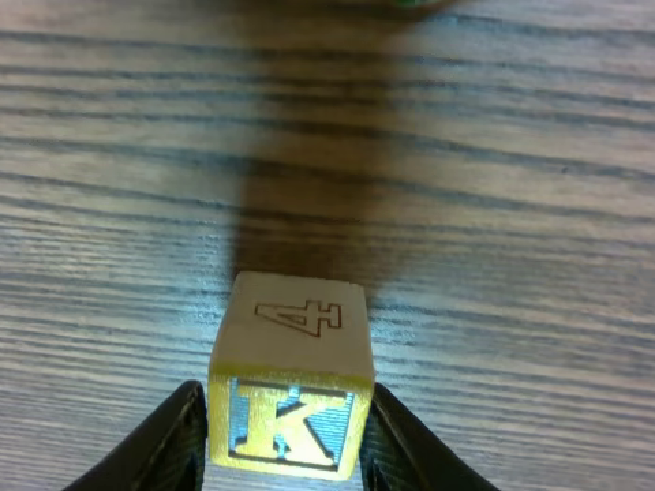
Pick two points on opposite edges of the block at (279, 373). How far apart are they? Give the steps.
Physical size ≈ 2.9 cm
Endpoints: (210, 366), (373, 384)
Size in the image = √((373 - 210)² + (384 - 366)²) = 164 px
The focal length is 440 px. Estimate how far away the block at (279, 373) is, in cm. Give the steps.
Distance from the camera = focal length × physical size / size in the image = 440 × 2.9 / 164 = 7.8 cm
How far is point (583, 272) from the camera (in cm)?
9.6
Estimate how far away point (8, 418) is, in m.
0.138
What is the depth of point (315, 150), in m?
0.089
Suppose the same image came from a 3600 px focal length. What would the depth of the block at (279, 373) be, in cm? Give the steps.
Distance from the camera = focal length × physical size / size in the image = 3600 × 2.9 / 164 = 63.7 cm
